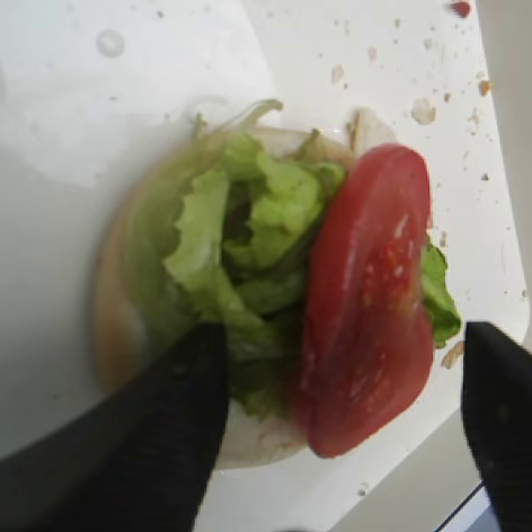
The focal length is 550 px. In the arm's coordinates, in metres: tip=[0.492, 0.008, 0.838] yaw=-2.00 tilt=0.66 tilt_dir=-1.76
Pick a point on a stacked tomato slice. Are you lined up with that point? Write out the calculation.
Stacked tomato slice: pixel (365, 301)
Going straight down, the gripper lands at: (342, 359)
Error right in the image ≈ 0.008 m
Error up in the image ≈ 0.011 m
Image right, in the arm's axes = (cos(yaw), sin(yaw)) = (cos(-2.00), sin(-2.00)) = (-0.416, -0.909)
Image up, in the arm's axes = (-sin(yaw), cos(yaw)) = (0.909, -0.416)
Move = error right × image right + error up × image up = 0.008 × (-0.416, -0.909) + 0.011 × (0.909, -0.416) = (0.007, -0.012) m
New position = tip + move = (0.492, 0.008) + (0.007, -0.012) = (0.499, -0.004) m
Distance to move = √(0.007² + (-0.012)²) = 0.014 m
Lined up (within 0.02 m)? 0.014 < 0.02, so yes
